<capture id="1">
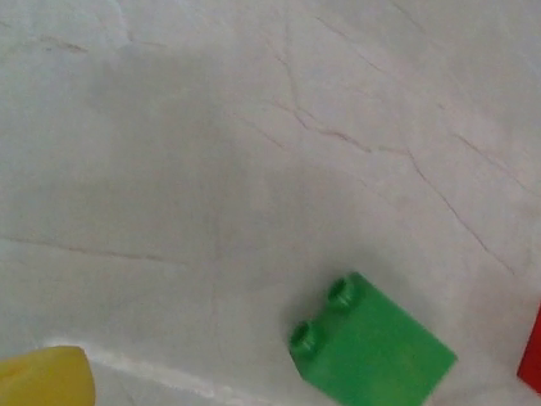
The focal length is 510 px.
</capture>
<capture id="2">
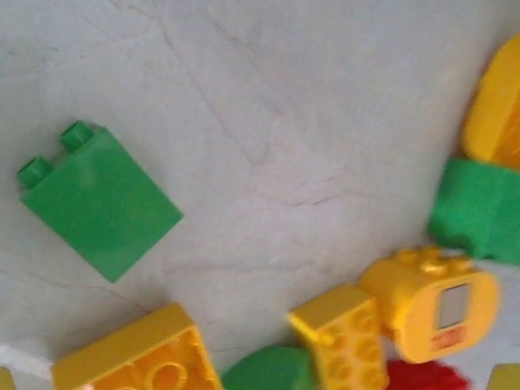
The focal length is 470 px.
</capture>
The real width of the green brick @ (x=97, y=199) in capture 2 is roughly 4 cm.
